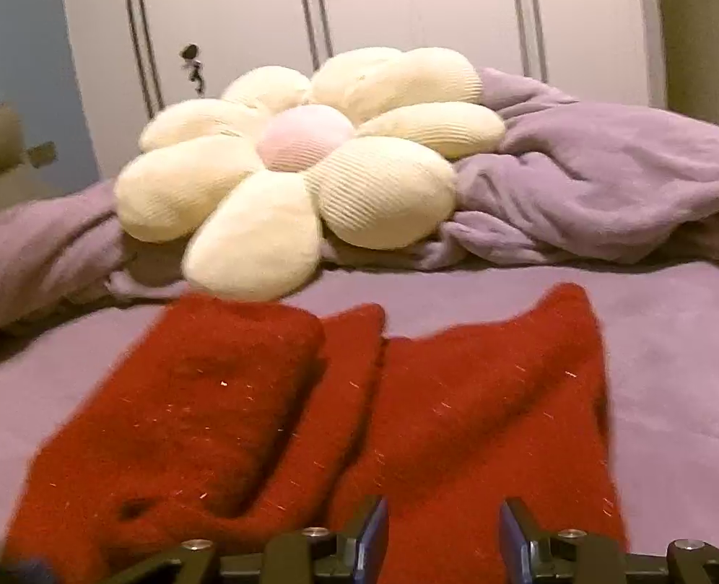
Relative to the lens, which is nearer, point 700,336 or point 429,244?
point 700,336

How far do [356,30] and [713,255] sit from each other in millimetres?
1855

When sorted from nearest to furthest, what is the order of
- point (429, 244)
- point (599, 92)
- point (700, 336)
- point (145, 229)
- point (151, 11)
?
1. point (700, 336)
2. point (429, 244)
3. point (145, 229)
4. point (599, 92)
5. point (151, 11)

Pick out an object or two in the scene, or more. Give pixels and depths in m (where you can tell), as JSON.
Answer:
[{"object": "dark red knitted garment", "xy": [319, 429]}, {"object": "cream flower-shaped cushion", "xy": [304, 169], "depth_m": 0.684}, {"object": "crumpled purple blanket", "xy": [637, 183], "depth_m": 0.446}]

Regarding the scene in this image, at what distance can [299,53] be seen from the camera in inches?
79.66

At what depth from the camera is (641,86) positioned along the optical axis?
174.8 cm

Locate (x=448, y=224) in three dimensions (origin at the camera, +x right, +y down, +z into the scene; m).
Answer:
(0.090, -0.070, 0.545)

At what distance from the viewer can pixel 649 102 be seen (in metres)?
1.766

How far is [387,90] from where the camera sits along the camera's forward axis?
0.739 meters

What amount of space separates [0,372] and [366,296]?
1.763 feet

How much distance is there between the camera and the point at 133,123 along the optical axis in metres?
2.288

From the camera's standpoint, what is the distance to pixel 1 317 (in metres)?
0.685

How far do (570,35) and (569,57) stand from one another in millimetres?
91

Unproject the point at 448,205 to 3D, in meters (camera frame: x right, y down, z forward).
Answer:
(0.092, -0.093, 0.561)

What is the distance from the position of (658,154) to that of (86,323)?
729mm

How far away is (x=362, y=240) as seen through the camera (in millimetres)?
585

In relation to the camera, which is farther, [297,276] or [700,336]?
[297,276]

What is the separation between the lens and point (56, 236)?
702 mm
